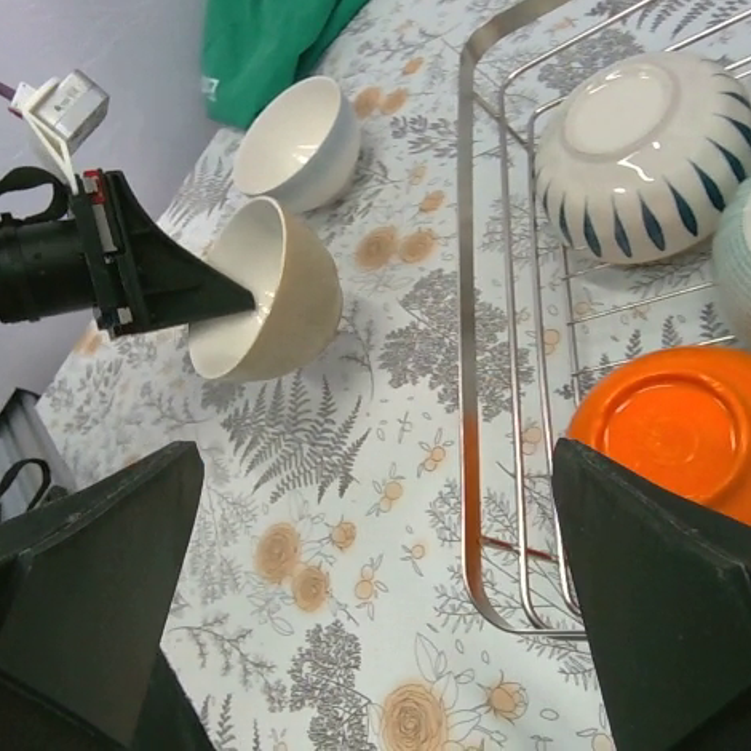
(1) Could you estimate how far the beige bowl located at [269, 251] is from the fingertips of the gripper in cm? Just the number.
Solution: 29.4
(2) Operator check: the dish rack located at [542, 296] left or right of TCP?
Solution: right
(3) How far apart sideways are the gripper tips and the orange bowl located at [719, 424], and in what direction in cm? Just the number. Use signs: + is right.
Solution: +11.8
(4) Determine if the end effector, advanced 3.3 cm along its pointing direction, would still be short of the orange bowl located at [719, 424].
Solution: Yes
